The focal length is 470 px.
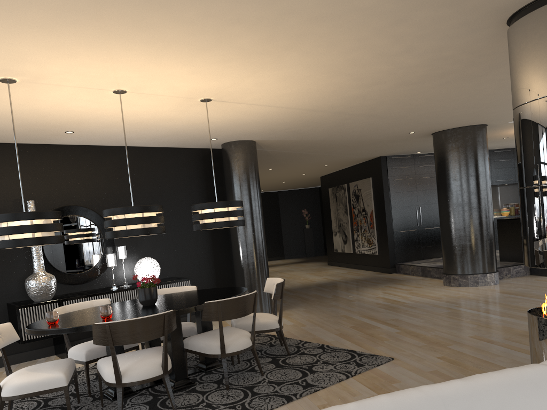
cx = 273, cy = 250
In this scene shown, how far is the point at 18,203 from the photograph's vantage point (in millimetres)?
5897

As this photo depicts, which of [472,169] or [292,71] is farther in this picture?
[472,169]

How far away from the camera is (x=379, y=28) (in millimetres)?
3424

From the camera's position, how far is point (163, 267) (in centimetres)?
709

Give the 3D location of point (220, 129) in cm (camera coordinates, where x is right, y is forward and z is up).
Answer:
(-70, 630, 161)

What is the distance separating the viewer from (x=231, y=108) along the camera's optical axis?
207 inches

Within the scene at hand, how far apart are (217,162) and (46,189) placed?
2661mm

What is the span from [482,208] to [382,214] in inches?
126

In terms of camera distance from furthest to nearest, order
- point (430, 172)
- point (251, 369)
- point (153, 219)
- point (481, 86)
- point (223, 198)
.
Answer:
point (430, 172)
point (223, 198)
point (481, 86)
point (251, 369)
point (153, 219)

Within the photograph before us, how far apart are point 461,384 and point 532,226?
2.32 metres

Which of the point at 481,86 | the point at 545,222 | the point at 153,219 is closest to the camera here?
the point at 545,222

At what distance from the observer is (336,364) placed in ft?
14.7

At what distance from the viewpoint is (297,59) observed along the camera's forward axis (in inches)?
154

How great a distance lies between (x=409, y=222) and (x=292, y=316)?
17.0ft

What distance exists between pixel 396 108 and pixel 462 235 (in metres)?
3.10

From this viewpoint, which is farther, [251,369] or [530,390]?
[251,369]

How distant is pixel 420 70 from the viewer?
4537 millimetres

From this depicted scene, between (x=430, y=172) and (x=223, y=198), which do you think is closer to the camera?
(x=223, y=198)

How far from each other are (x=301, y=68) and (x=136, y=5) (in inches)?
69.1

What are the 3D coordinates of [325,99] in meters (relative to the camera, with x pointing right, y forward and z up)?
(0.58, 5.26, 1.69)

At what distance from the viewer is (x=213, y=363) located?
4.73 m

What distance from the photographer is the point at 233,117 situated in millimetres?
5680

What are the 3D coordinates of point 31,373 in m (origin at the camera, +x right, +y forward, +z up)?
(-1.87, 3.63, -0.95)
